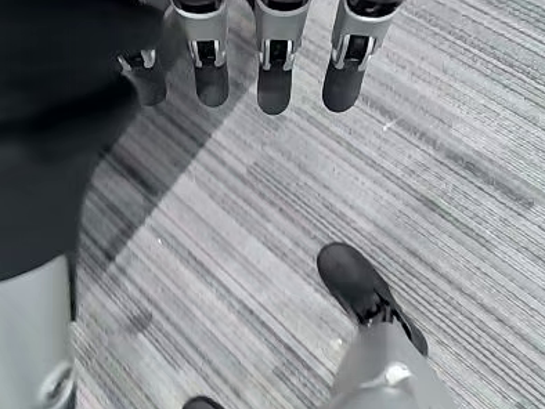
**Tell me if pixel column 105, row 299 is beyond 0.3 meters from the camera.**
yes

**Tell me if pixel column 158, row 297 is beyond 1 meter from the camera.**
no

**Tell me if pixel column 365, row 2 is beyond 0.3 meters from the camera.**
no

**Tell me if pixel column 400, row 84 is beyond 0.31 meters from the camera.**
yes

